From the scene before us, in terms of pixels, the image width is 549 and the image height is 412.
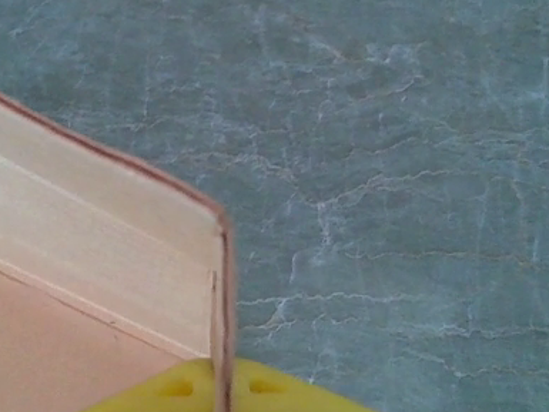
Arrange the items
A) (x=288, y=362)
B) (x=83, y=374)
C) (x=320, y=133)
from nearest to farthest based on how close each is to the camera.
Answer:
(x=83, y=374), (x=288, y=362), (x=320, y=133)

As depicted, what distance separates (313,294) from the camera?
23.4 centimetres

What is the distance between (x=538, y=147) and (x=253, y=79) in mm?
134

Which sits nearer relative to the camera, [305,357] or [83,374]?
[83,374]

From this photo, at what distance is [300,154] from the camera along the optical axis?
0.813 ft

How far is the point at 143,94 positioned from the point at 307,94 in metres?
0.074

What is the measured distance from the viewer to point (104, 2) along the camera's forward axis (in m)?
0.252

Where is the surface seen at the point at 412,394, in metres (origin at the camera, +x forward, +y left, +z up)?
(0.231, -0.054, -0.074)

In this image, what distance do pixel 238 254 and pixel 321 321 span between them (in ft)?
0.141

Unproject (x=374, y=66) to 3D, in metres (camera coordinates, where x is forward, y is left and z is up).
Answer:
(0.263, -0.046, 0.066)

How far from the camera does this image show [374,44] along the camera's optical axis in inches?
10.46

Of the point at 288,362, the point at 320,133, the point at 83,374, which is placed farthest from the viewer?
the point at 320,133

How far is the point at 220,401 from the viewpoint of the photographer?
0.077 metres

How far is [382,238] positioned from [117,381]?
12.2 cm

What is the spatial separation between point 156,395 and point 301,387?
0.021m

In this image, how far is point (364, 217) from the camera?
0.804 ft

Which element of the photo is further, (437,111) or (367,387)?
(437,111)

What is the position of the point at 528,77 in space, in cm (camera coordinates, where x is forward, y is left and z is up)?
(27.2, -12.0, 6.1)

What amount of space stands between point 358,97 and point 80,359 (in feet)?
0.536

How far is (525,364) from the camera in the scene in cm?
24.0

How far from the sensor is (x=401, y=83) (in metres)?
0.263

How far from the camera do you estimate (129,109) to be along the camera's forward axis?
9.50 inches

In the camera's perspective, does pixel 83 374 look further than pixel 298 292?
No
